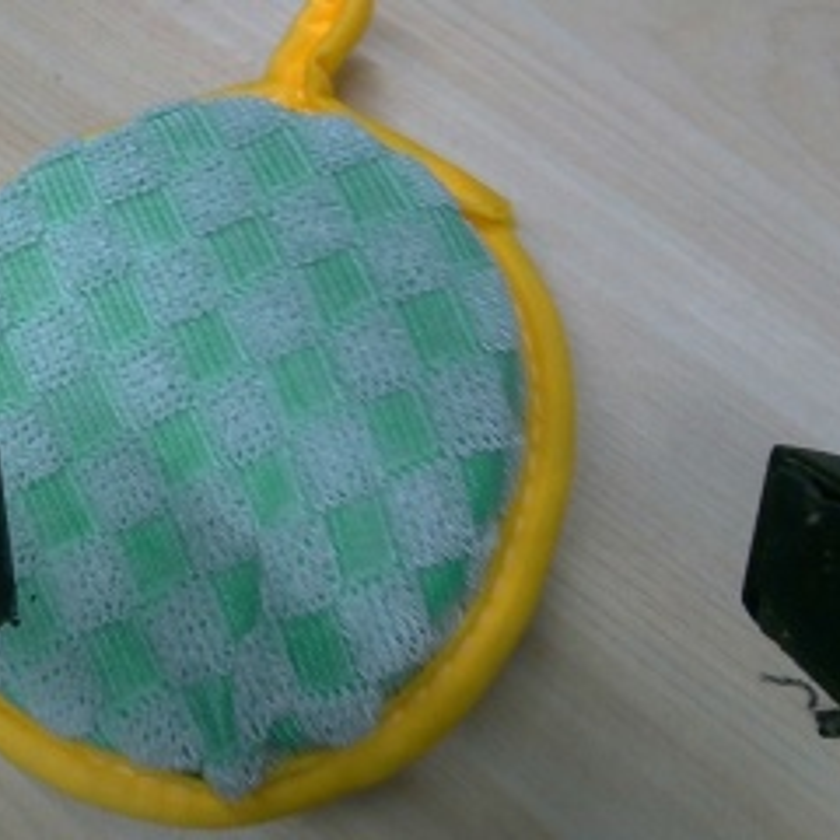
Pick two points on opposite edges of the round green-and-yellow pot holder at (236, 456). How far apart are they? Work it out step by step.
Physical size ≈ 11.0 cm
Edges: (54, 156), (412, 762)
Apparent size = √((412 − 54)² + (762 − 156)²) = 704 px
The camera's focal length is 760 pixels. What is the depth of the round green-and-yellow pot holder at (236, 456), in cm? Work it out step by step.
Distance = focal length × physical size ÷ apparent size = 760 × 11.0 ÷ 704 = 11.9 cm
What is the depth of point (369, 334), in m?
0.11
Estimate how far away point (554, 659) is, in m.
0.13
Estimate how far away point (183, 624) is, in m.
0.11
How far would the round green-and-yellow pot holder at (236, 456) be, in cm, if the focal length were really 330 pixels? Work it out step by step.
Distance = focal length × physical size ÷ apparent size = 330 × 11.0 ÷ 704 = 5.2 cm
